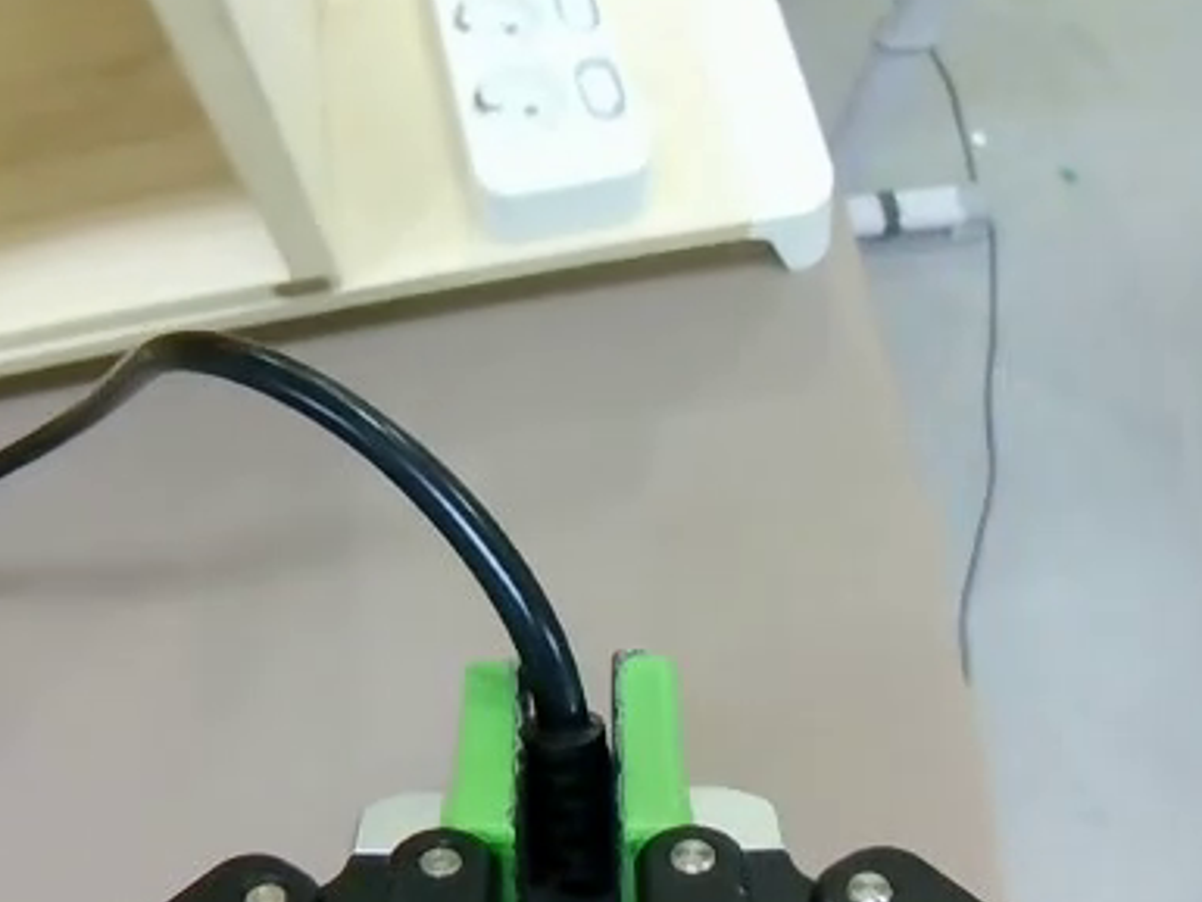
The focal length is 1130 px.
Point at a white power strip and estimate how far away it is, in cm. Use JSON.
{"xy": [551, 117], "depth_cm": 42.4}
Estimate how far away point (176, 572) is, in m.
0.464
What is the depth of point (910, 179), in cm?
154.9
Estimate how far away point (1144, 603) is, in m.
1.365
